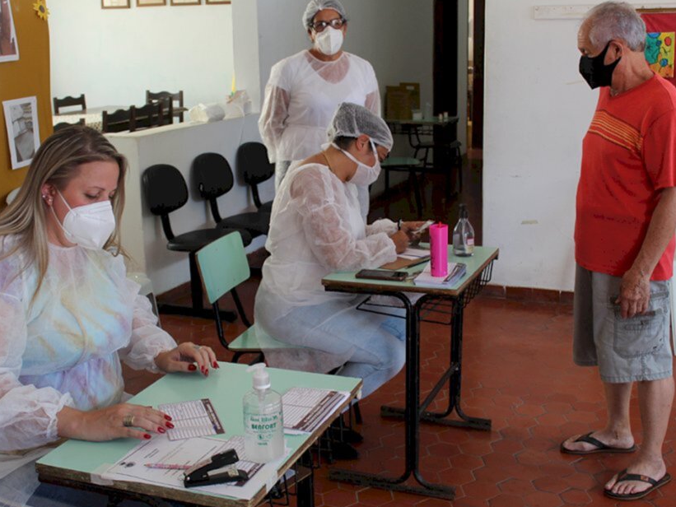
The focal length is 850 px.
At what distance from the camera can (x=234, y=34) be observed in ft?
20.5

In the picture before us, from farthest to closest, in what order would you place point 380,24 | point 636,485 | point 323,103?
point 380,24 → point 323,103 → point 636,485

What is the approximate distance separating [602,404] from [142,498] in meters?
2.64

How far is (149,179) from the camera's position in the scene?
16.4ft

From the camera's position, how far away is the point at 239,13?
615 cm

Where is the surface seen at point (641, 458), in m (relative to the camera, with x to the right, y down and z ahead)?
(1.11, 0.75, 3.11)

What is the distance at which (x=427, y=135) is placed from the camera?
9.29 meters

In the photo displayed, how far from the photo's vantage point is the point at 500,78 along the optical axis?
16.9 ft

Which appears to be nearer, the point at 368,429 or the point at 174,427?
the point at 174,427

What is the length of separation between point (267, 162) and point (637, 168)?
144 inches

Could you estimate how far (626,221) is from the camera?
2929mm

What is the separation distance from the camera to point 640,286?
285 cm

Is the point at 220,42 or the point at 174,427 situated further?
the point at 220,42

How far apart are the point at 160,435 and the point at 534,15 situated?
153 inches

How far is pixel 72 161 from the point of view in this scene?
2.08 m

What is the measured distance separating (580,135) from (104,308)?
3.59m

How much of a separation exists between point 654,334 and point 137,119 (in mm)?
5356

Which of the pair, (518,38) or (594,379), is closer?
(594,379)

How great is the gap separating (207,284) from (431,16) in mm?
7439

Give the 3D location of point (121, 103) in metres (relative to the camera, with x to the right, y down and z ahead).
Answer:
(-2.56, -1.78, 10.00)

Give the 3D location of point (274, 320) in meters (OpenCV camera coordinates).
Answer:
(-0.24, 0.26, 3.24)

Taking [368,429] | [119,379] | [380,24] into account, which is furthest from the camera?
[380,24]

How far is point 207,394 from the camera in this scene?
214 cm
